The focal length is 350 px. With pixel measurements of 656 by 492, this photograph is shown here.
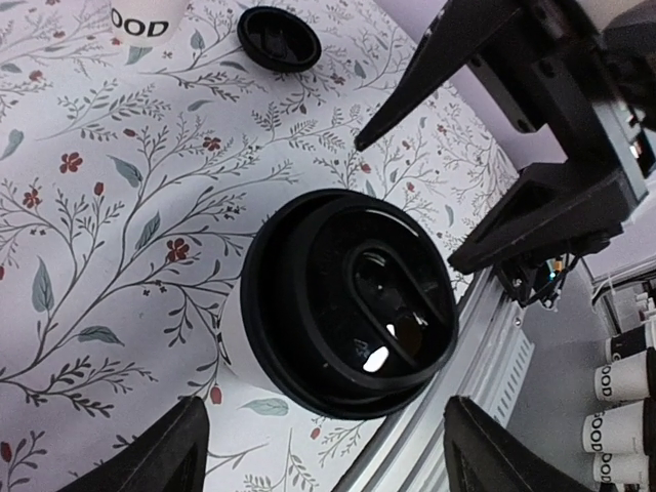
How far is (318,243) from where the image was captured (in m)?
0.112

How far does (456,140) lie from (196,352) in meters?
0.411

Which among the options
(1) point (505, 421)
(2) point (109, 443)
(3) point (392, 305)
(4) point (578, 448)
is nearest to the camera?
(3) point (392, 305)

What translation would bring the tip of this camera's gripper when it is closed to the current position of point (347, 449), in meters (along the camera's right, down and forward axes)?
(0.015, 0.091, 0.117)

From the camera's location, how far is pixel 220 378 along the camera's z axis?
0.190m

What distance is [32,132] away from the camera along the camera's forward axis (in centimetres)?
17.3

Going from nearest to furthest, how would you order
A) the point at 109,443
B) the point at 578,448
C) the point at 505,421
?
1. the point at 109,443
2. the point at 505,421
3. the point at 578,448

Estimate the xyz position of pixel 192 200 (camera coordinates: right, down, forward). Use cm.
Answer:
(-8.9, -2.7, 22.1)

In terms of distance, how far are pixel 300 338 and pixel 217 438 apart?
127 millimetres

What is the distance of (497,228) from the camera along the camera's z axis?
144mm

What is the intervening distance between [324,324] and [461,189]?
0.351 metres

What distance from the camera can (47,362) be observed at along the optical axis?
140 millimetres

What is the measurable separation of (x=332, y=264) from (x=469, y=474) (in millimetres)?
76

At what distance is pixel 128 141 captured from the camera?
0.690ft

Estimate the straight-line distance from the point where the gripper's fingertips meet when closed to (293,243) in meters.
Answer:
0.054

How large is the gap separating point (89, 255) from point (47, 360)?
66 mm

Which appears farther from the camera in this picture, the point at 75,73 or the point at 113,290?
the point at 75,73

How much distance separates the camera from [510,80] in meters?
0.134

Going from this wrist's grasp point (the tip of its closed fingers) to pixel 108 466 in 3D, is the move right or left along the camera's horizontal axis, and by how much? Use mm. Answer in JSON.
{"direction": "left", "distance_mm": 46}

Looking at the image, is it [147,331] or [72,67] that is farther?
[72,67]

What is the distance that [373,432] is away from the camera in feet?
0.737

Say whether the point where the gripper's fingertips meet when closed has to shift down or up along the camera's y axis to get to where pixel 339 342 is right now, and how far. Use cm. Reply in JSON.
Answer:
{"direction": "up", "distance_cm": 2.1}

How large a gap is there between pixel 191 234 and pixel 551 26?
221mm

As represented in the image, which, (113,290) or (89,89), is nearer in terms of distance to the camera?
(113,290)

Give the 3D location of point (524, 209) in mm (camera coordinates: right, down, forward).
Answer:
(95, -15, 148)

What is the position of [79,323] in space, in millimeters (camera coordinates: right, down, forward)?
(-137, 46, 158)

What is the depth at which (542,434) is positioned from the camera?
32.5 cm
